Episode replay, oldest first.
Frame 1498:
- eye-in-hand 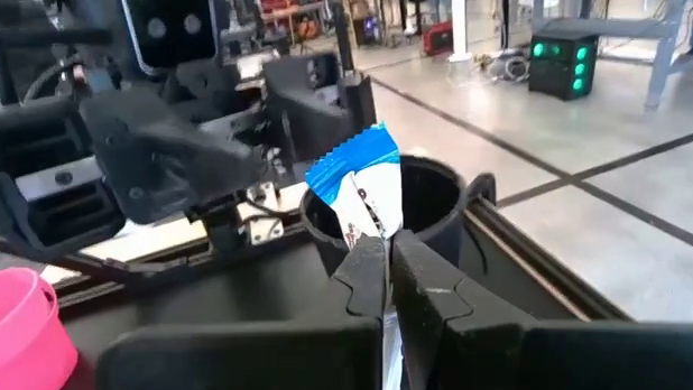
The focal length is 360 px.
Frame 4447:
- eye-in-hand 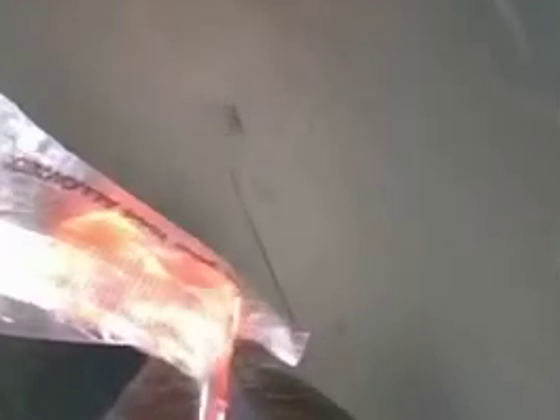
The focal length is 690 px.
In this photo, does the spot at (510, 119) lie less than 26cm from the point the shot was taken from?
Yes
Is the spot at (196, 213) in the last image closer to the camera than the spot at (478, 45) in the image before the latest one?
Yes
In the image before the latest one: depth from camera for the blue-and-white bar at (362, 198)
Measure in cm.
~11.5cm
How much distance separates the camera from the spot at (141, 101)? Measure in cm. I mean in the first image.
~15.7cm
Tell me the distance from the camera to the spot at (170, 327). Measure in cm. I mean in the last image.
~11.1cm
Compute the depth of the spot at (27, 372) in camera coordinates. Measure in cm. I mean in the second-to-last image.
~37.8cm
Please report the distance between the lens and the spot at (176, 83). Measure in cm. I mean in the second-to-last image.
~18.9cm
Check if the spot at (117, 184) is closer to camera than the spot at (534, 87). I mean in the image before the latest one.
Yes
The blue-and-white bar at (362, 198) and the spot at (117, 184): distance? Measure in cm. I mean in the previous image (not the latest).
~11.4cm
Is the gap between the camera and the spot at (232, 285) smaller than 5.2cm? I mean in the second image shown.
No
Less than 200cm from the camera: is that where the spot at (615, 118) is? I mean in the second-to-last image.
No
